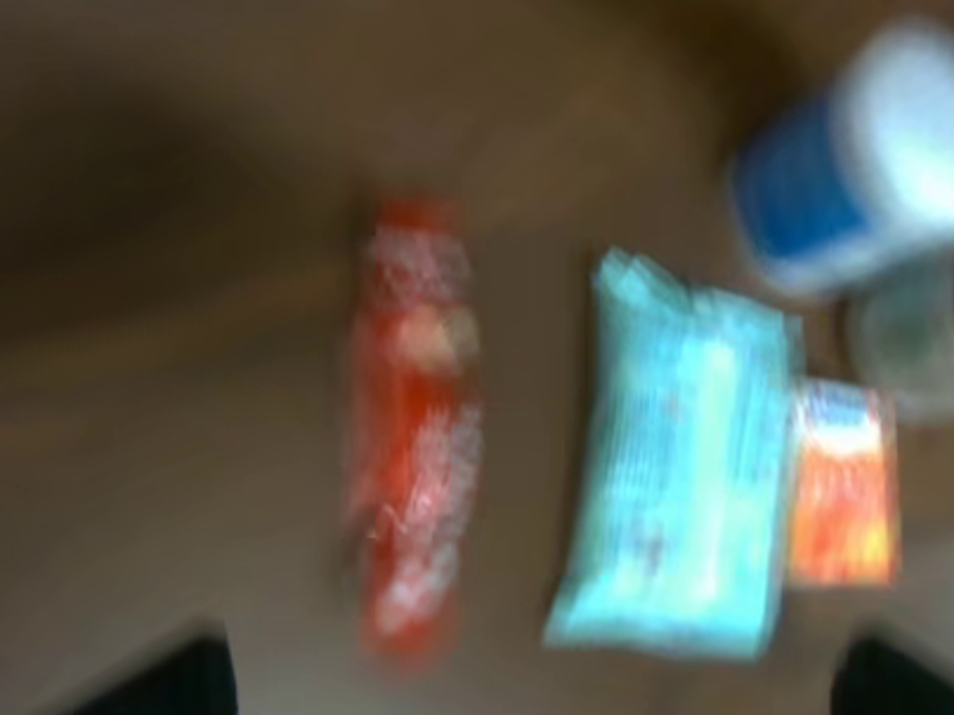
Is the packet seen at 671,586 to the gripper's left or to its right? That's right.
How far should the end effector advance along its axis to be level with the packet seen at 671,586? I'd say 15.0cm.
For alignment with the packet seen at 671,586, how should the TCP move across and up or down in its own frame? Move 5.1cm right and 11.2cm down.
